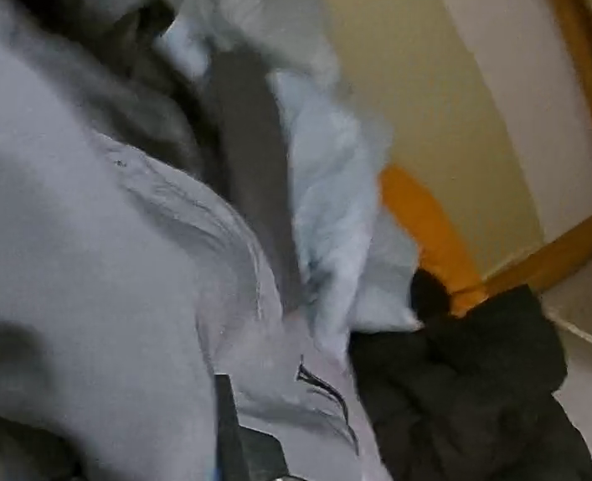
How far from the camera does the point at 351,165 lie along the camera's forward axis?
64.5 cm

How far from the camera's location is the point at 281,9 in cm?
73.8

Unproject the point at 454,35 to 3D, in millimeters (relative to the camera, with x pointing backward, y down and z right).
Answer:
(-1076, -458, 380)

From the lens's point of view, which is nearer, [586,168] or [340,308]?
[340,308]

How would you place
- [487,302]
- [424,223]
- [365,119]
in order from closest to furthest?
[487,302]
[365,119]
[424,223]

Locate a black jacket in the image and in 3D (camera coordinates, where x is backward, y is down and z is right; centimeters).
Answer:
(472, 402), at (-57.4, 18.8, 22.0)

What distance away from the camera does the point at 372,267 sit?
0.839m

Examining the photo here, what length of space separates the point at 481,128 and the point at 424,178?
19.0 cm

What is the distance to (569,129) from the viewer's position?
3.925ft

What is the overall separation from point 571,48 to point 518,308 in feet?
2.575

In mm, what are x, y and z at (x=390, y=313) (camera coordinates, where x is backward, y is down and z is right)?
(-682, 96, 129)

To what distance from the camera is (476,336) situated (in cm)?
68.3

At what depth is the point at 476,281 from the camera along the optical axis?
111.0 centimetres

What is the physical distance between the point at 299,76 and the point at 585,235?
101.4cm

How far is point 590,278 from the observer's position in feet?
3.636

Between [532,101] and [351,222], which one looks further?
[532,101]

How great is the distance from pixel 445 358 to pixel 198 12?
563 mm

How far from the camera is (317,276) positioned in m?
0.610
